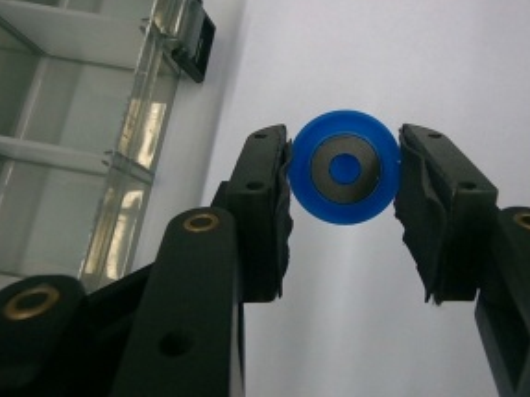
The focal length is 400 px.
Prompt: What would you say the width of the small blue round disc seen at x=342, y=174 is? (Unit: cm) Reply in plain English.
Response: Roughly 2.5 cm.

